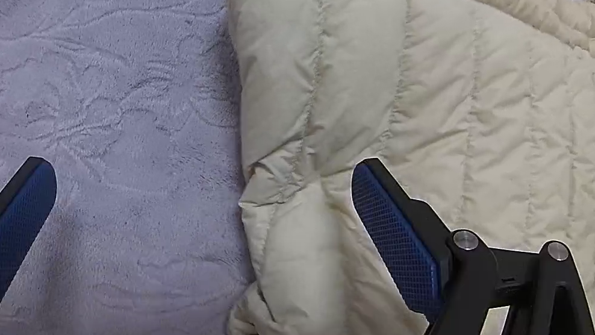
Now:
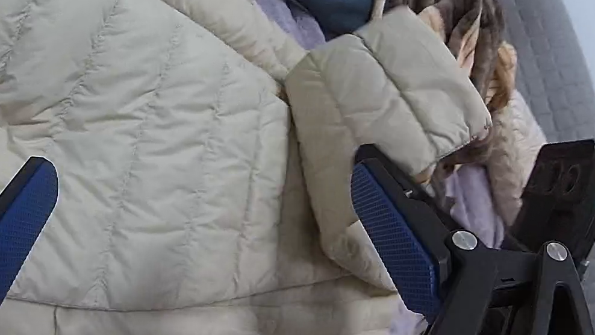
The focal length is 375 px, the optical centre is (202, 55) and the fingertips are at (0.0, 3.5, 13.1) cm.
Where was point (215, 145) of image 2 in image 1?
[538, 138]
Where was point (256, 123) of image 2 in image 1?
[566, 98]
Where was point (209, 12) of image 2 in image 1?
out of view
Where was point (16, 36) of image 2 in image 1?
[315, 79]
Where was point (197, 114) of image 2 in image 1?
[516, 107]
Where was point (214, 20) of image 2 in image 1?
out of view
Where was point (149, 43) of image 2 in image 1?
[454, 42]
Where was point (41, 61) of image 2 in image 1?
[350, 101]
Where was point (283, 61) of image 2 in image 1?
[563, 19]
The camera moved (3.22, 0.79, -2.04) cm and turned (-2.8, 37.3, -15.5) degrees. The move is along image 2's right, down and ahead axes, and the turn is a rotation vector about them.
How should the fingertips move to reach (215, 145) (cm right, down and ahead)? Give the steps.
In image 1: (538, 138)
Lens distortion: too large to triangulate
Estimated depth ~ 20.8 cm
Right of the camera = (x - centre x) * depth / focal length = (215 - 202) * 20.8 / 375 = 0.7 cm
Down from the camera = (y - centre y) * depth / focal length = (145 - 55) * 20.8 / 375 = 5.0 cm
Offset = (right, down, depth) - fingertips = (0.7, 5.0, 20.8) - (0.0, 3.5, 13.1) = (0.7, 1.5, 7.7) cm
Would closing now pinch that exact spot? no
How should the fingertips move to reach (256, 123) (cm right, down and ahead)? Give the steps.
In image 1: (566, 98)
Lens distortion: too large to triangulate
Estimated depth ~ 23.9 cm
Right of the camera = (x - centre x) * depth / focal length = (256 - 202) * 23.9 / 375 = 3.4 cm
Down from the camera = (y - centre y) * depth / focal length = (123 - 55) * 23.9 / 375 = 4.3 cm
Offset = (right, down, depth) - fingertips = (3.4, 4.3, 23.9) - (0.0, 3.5, 13.1) = (3.4, 0.8, 10.8) cm
Would closing now pinch that exact spot? no
